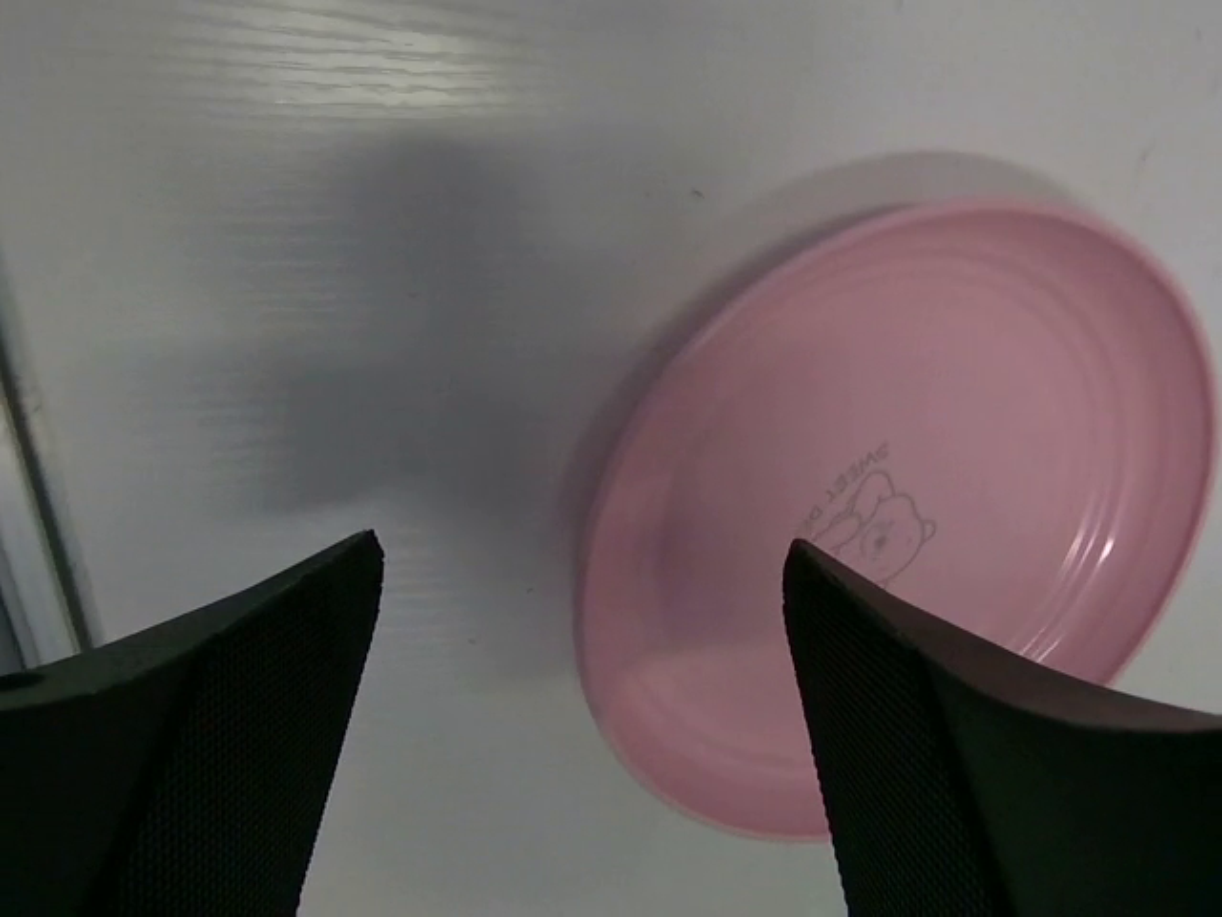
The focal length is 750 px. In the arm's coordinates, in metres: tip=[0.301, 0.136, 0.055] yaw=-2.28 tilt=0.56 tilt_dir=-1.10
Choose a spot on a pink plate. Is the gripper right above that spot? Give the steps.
Pink plate: pixel (961, 396)
Spot straight below the gripper: (544, 467)
Gap right in the image ~ 0.119 m
Gap up in the image ~ 0.013 m
Image right, in the arm's axes = (cos(yaw), sin(yaw)) = (cos(-2.28), sin(-2.28)) = (-0.651, -0.759)
Image up, in the arm's axes = (-sin(yaw), cos(yaw)) = (0.759, -0.651)
Move = gap right * image right + gap up * image up = 0.119 * (-0.651, -0.759) + 0.013 * (0.759, -0.651) = (-0.068, -0.099) m
Goal = tip + move = (0.301, 0.136) + (-0.068, -0.099) = (0.233, 0.037) m
Distance to move = sqrt((-0.068)**2 + (-0.099)**2) = 0.120 m
Lined up (within 0.02 m)? 0.120 >= 0.02, so no
